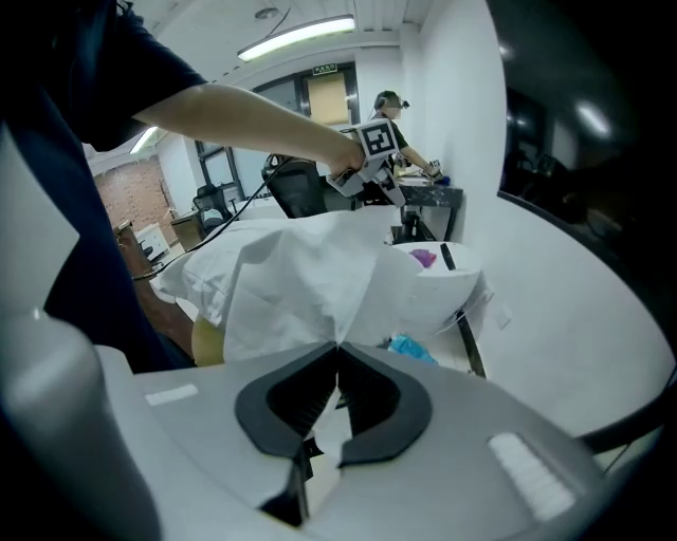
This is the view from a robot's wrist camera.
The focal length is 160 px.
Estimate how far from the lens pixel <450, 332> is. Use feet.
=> approximately 3.1 feet
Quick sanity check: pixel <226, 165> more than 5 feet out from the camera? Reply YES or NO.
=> YES
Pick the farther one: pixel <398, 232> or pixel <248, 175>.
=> pixel <248, 175>
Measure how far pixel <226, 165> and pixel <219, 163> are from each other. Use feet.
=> approximately 0.8 feet
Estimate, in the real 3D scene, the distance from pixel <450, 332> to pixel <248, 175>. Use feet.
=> approximately 12.7 feet
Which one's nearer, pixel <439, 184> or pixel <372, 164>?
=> pixel <372, 164>
